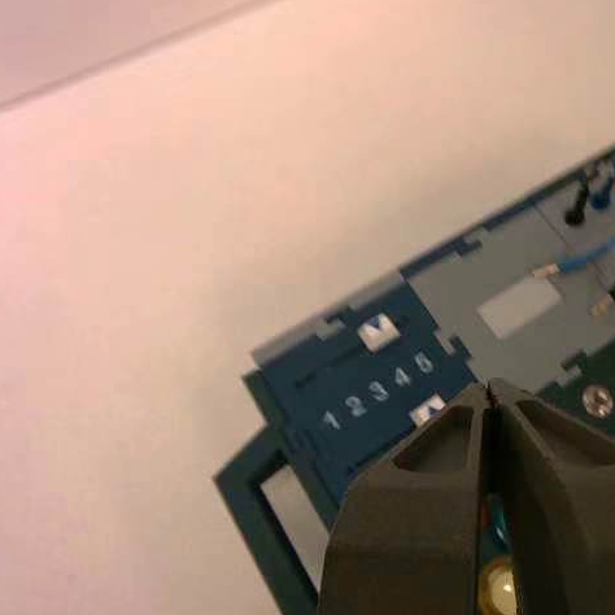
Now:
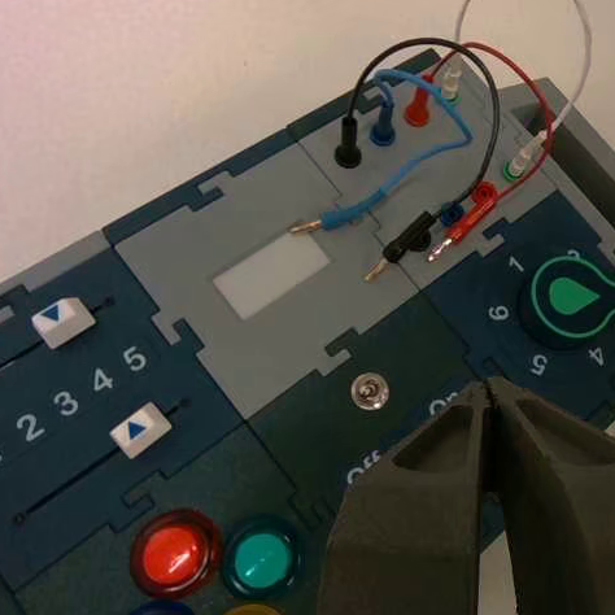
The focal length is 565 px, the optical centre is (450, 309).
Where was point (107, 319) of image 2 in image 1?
[404, 332]
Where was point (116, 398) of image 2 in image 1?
[411, 390]
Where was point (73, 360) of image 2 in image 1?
[381, 360]
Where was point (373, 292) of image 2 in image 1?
[596, 324]
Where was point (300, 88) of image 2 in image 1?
[512, 165]
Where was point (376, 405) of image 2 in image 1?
[603, 411]
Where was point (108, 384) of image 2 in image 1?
[405, 379]
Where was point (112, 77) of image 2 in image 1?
[373, 158]
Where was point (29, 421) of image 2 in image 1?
[354, 401]
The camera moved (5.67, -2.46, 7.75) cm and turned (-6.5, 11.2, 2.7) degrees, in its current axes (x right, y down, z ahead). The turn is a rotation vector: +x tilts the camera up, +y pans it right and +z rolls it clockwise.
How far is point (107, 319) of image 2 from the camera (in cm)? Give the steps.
In image 1: (404, 332)
Lens distortion: small
Without the rotation = (404, 332) rotated by (6.5, -11.2, -2.7) degrees = (289, 272)
Parallax in x = 289 - 107 = 182 px
Pixels from centre = 289 - 450 = -161 px
Depth = (focal length · move right - pixels from centre · move ahead) / parallax = (565 · 5.67 - (-161) · 7.75) / 182 = (3203.55 - (-1247.75)) / 182 = 4451.3 / 182 = 24.5 cm
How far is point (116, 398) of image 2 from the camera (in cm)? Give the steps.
In image 1: (411, 390)
Lens distortion: small
Without the rotation = (411, 390) rotated by (6.5, -11.2, -2.7) degrees = (300, 331)
Parallax in x = 300 - 116 = 184 px
Pixels from centre = 300 - 450 = -150 px
Depth = (focal length · move right - pixels from centre · move ahead) / parallax = (565 · 5.67 - (-150) · 7.75) / 184 = (3203.55 - (-1162.5)) / 184 = 4366.05 / 184 = 23.7 cm
